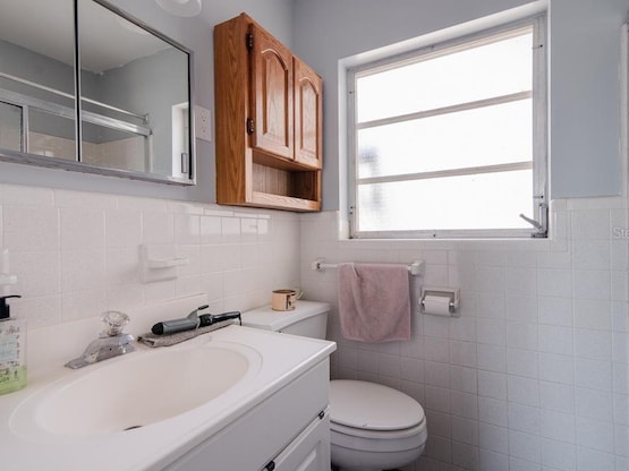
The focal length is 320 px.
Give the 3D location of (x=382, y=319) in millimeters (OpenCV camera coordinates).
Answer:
(324, 401, 1536)

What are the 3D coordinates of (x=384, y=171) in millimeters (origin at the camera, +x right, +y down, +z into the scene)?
(383, -348, 1749)

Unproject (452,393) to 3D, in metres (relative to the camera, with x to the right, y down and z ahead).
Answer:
(0.62, 0.71, 1.45)

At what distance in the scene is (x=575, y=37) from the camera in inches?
47.9

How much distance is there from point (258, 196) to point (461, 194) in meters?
0.97

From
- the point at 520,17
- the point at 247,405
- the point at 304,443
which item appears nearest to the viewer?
the point at 247,405

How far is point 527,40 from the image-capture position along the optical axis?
1.42 meters

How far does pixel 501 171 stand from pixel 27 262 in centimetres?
173

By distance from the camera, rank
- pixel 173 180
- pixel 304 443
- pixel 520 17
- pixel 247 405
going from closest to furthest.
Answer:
1. pixel 247 405
2. pixel 304 443
3. pixel 173 180
4. pixel 520 17

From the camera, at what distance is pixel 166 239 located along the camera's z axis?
3.66 ft

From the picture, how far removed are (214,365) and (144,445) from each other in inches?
17.7

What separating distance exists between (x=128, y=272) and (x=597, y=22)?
1874mm

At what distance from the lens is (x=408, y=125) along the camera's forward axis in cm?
168

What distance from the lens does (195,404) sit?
0.90 metres

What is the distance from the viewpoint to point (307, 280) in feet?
5.96

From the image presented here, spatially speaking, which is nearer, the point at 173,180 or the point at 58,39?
the point at 58,39

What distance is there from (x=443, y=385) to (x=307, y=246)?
952 millimetres

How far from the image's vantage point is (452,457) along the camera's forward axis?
1451mm

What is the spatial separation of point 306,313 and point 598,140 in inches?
52.8

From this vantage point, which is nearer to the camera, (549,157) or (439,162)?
(549,157)

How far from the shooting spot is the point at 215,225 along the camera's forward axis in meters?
1.32

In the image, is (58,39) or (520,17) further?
(520,17)

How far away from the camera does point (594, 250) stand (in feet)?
3.92
